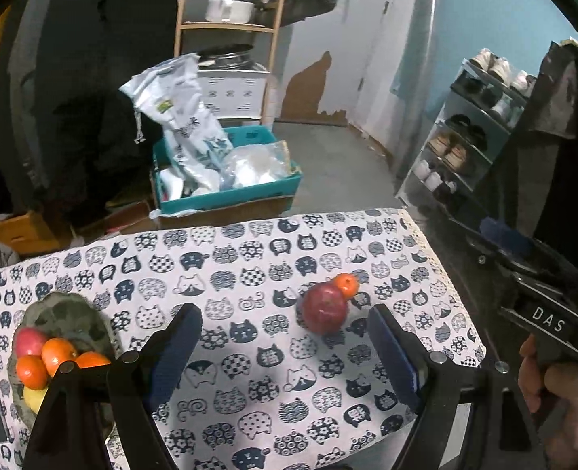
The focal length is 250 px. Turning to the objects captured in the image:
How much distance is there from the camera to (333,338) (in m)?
0.357

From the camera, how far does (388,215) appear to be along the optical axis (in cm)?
53.0

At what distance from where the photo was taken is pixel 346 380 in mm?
307

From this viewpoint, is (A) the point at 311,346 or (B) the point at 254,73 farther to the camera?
(B) the point at 254,73

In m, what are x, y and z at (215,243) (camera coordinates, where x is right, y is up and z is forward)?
(-0.122, -0.014, 0.402)

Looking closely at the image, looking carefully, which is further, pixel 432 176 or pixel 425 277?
pixel 432 176

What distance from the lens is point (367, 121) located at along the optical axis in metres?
1.689

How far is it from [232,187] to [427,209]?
1.050 m

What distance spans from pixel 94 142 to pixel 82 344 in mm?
465

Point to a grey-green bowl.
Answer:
(64, 318)

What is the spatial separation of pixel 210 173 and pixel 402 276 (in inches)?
19.16

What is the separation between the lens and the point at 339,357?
336mm

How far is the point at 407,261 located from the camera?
0.473 m

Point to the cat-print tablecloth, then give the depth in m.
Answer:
(244, 371), 0.294 m

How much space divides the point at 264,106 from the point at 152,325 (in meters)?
0.695

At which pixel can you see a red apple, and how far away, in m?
(324, 308), 0.328 m

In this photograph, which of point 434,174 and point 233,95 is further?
point 434,174

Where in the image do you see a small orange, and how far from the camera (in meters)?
(345, 284), 0.380 meters

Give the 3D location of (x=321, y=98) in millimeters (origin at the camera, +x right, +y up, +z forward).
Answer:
(242, 989, 1593)

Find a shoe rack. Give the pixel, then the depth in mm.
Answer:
[470, 128], 860 mm

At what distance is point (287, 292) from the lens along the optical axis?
394 millimetres

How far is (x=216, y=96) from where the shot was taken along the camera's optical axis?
62.8cm
